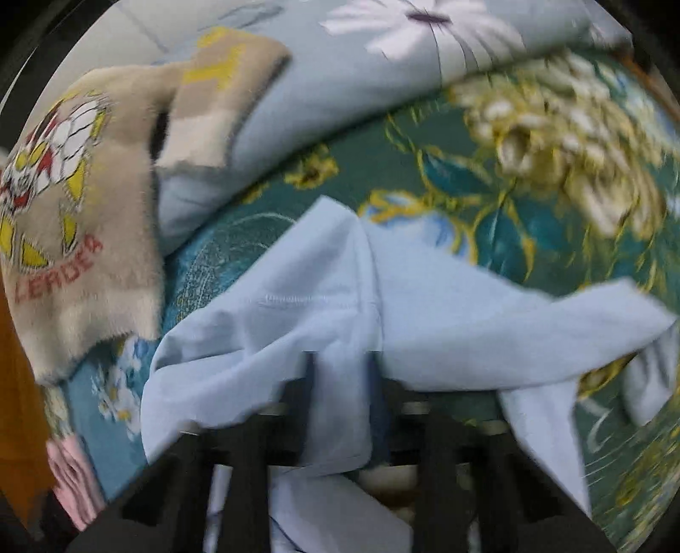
(1) From the camera, how far is the spot at (496, 194)?
Solution: Relative to the camera, the spot at (496, 194) sits at a depth of 0.139 m.
(2) Locate any garment with one point. If something is missing from the image, reply None.
Solution: (298, 319)
(3) What's farther from the viewpoint: the spot at (497, 179) or the spot at (154, 161)?
Solution: Between the spot at (497, 179) and the spot at (154, 161), the one lying at greater depth is the spot at (154, 161).
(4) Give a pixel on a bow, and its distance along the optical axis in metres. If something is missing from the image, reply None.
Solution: None
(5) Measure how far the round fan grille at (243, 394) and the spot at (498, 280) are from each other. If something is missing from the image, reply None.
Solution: None
